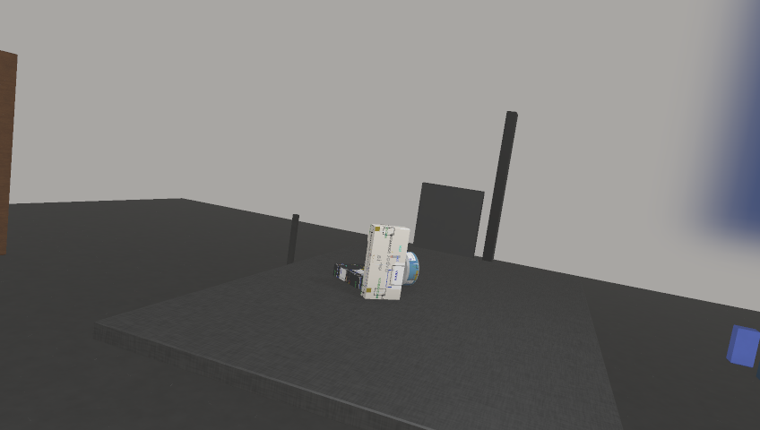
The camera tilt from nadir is 84°.
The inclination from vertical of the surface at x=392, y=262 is 0°.
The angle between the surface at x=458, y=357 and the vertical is 90°.
